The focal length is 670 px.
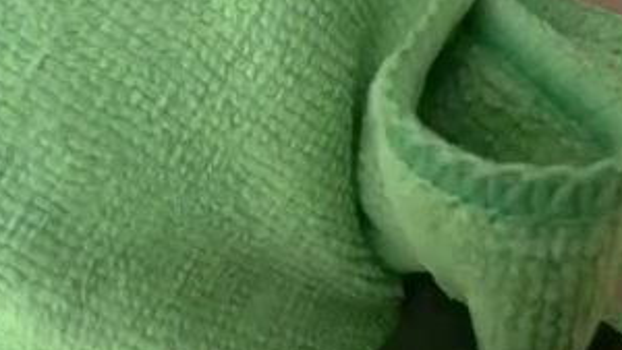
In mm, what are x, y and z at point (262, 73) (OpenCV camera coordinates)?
(-7, -15, 100)

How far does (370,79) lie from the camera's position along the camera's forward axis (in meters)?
0.097

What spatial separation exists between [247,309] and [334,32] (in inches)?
1.77

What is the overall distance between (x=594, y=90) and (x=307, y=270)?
5.0cm

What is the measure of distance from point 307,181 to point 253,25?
23mm

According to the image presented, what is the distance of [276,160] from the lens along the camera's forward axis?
10.1 cm

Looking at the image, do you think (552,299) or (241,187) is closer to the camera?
(552,299)

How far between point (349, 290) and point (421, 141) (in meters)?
0.034

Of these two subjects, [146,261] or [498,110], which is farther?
[146,261]

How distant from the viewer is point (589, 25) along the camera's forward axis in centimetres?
8.4

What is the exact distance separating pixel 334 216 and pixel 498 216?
0.106ft

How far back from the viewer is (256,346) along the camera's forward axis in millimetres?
108

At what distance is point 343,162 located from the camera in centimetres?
9.9

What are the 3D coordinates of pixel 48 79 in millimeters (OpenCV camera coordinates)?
(-39, -14, 110)

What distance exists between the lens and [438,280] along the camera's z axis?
85 mm

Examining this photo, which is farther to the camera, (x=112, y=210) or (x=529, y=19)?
(x=112, y=210)

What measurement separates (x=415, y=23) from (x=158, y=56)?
39mm

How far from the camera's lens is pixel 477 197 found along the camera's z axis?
74 millimetres

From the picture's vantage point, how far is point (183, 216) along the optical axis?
109mm

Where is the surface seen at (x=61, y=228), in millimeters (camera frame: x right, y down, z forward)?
(-38, 9, 113)

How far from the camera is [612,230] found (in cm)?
7.0
